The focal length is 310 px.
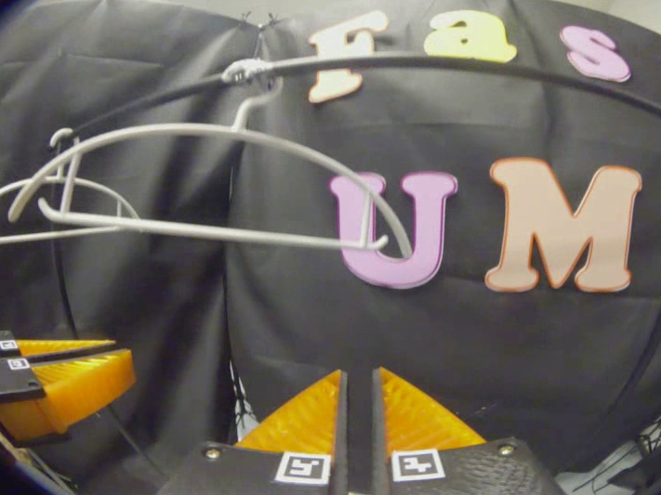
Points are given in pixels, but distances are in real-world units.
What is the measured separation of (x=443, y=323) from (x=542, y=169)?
41.9cm

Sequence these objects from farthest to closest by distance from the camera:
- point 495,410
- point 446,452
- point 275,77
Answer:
point 495,410, point 275,77, point 446,452

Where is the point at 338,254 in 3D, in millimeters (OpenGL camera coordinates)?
(20, -20, -697)

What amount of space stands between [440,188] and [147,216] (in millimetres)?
676

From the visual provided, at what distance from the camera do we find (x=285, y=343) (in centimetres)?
76.0

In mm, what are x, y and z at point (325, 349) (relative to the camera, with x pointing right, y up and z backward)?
(-15, -293, -711)

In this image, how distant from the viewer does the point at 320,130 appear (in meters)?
0.73

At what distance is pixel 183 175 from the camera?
2.258 ft

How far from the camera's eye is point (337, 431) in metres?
0.09

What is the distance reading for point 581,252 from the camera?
43.7 centimetres

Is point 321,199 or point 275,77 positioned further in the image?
point 321,199

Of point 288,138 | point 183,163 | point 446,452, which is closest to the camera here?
point 446,452

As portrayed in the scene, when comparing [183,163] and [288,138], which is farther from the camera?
[288,138]

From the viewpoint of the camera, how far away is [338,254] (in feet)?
2.29

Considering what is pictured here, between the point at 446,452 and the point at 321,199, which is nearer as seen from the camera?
the point at 446,452

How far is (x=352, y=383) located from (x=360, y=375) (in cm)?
3.5

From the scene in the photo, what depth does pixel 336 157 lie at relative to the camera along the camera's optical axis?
2.312 ft

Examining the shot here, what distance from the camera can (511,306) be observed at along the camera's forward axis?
517 millimetres

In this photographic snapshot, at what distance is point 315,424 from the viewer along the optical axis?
0.09 meters

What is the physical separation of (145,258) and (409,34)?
37.32 inches

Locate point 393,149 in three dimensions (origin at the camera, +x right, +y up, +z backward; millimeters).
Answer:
(140, 255, -629)

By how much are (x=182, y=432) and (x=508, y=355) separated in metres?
0.94

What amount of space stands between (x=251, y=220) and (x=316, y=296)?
306mm
